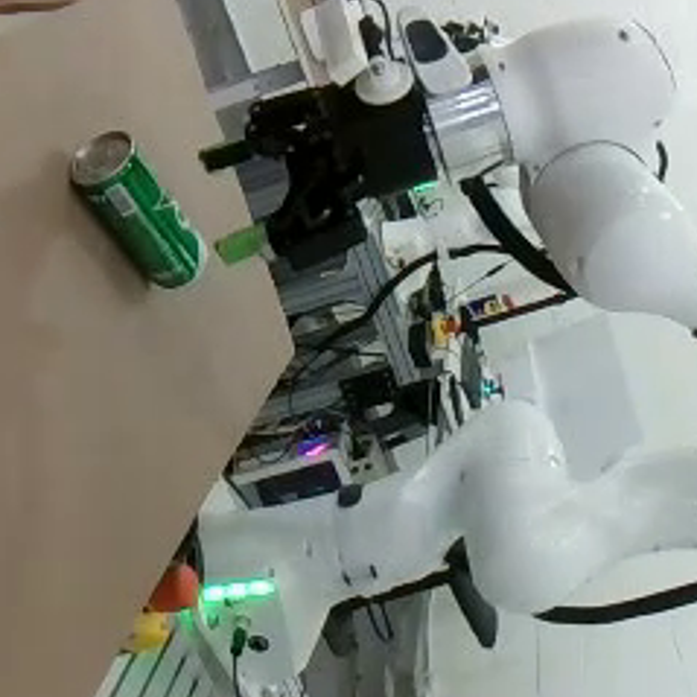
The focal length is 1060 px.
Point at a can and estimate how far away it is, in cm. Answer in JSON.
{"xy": [141, 208], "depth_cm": 73.9}
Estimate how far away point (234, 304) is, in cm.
101.0
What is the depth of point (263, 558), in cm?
105.0
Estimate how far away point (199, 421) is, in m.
0.855
